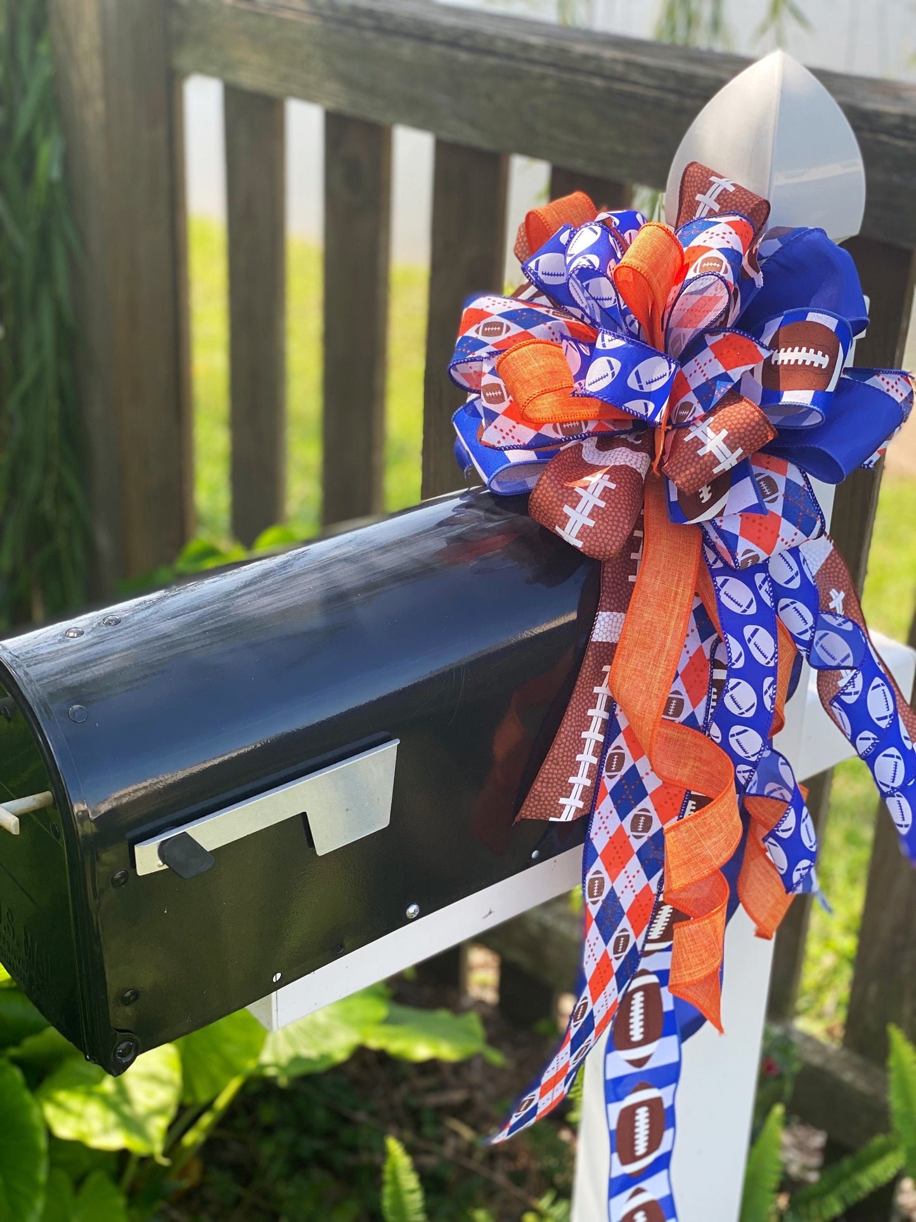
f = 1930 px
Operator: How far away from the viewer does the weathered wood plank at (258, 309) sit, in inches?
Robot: 105.4 in
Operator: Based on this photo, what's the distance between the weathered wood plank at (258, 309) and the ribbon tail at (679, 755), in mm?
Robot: 1587 mm
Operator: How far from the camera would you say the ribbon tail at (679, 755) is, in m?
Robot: 1.235 m
